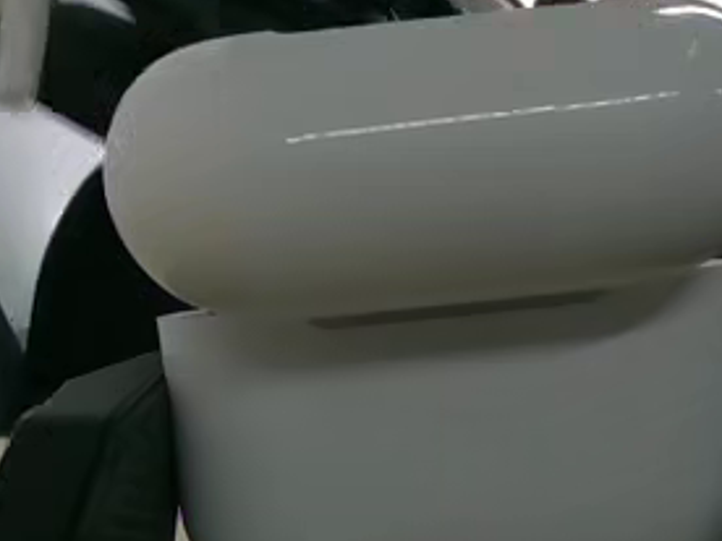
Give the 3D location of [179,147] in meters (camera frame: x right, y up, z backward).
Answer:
(-0.013, 0.009, -0.076)

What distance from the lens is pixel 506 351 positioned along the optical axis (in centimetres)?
8.3

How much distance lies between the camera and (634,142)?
73 millimetres

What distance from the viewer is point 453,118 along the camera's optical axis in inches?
2.90

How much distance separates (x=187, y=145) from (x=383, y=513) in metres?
0.033

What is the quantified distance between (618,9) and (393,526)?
4.4cm

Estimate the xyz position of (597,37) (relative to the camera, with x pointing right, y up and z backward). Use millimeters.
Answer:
(17, 17, -76)

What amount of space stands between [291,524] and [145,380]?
17 millimetres

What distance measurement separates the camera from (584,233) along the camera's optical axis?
0.249 feet

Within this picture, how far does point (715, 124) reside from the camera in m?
0.074

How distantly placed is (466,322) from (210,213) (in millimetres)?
23

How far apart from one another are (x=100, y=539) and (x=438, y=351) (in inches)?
1.19

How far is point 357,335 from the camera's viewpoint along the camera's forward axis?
84mm

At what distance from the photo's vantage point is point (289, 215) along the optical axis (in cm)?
7.4

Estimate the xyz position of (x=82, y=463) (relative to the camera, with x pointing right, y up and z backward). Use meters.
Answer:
(-0.019, -0.014, -0.072)

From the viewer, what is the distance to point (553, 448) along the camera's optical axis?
83 mm

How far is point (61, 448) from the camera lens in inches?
2.92
